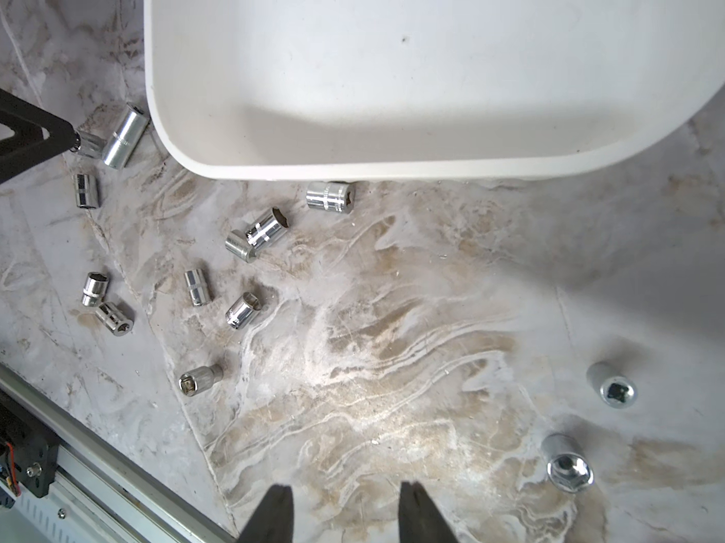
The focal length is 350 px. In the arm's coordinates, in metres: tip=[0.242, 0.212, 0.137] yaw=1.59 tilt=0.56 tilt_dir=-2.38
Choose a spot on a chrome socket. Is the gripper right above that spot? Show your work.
Chrome socket: pixel (246, 305)
Going straight down, the gripper lands at: (429, 382)
Offset right in the image ≈ -0.119 m
Offset up in the image ≈ 0.040 m
Image right, in the arm's axes = (cos(yaw), sin(yaw)) = (cos(1.59), sin(1.59)) = (-0.019, 1.000)
Image up, in the arm's axes = (-sin(yaw), cos(yaw)) = (-1.000, -0.019)
Move = offset right × image right + offset up × image up = -0.119 × (-0.019, 1.000) + 0.040 × (-1.000, -0.019) = (-0.038, -0.120) m
New position = tip + move = (0.242, 0.212) + (-0.038, -0.120) = (0.204, 0.092) m
Length of the move = √((-0.038)² + (-0.120)²) = 0.126 m
Lined up (within 0.02 m)? 0.126 ≥ 0.02, so no
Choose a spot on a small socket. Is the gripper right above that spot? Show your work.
Small socket: pixel (109, 314)
Going straight down, the gripper lands at: (429, 382)
Offset right in the image ≈ -0.259 m
Offset up in the image ≈ 0.030 m
Image right, in the arm's axes = (cos(yaw), sin(yaw)) = (cos(1.59), sin(1.59)) = (-0.019, 1.000)
Image up, in the arm's axes = (-sin(yaw), cos(yaw)) = (-1.000, -0.019)
Move = offset right × image right + offset up × image up = -0.259 × (-0.019, 1.000) + 0.030 × (-1.000, -0.019) = (-0.025, -0.260) m
New position = tip + move = (0.242, 0.212) + (-0.025, -0.260) = (0.217, -0.048) m
Length of the move = √((-0.025)² + (-0.260)²) = 0.261 m
Lined up (within 0.02 m)? 0.261 ≥ 0.02, so no
